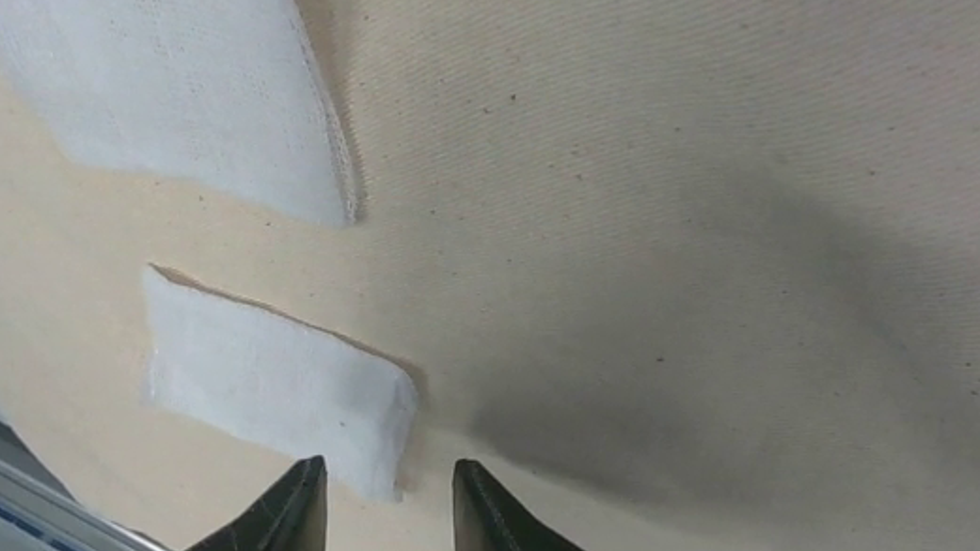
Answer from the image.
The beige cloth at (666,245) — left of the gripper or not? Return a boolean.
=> false
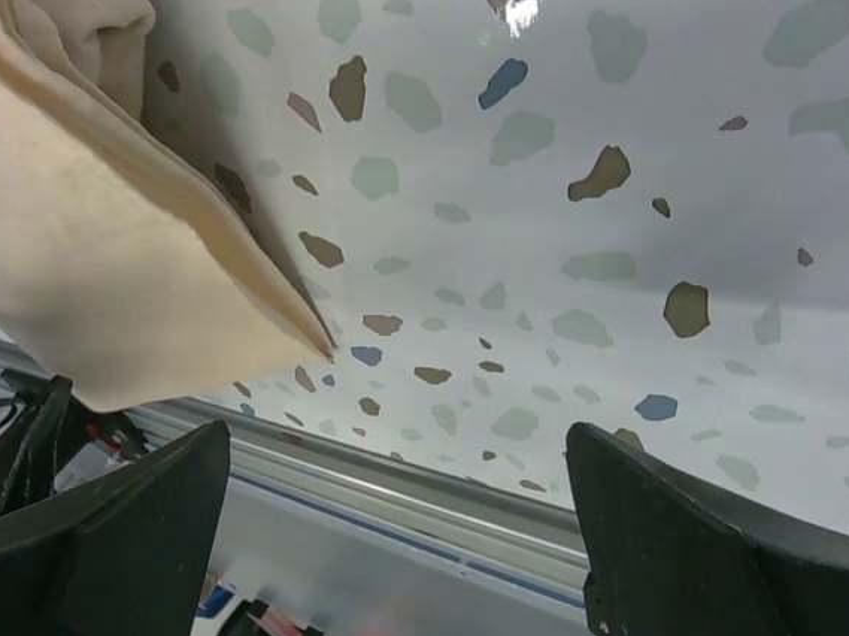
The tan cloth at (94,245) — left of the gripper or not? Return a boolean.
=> true
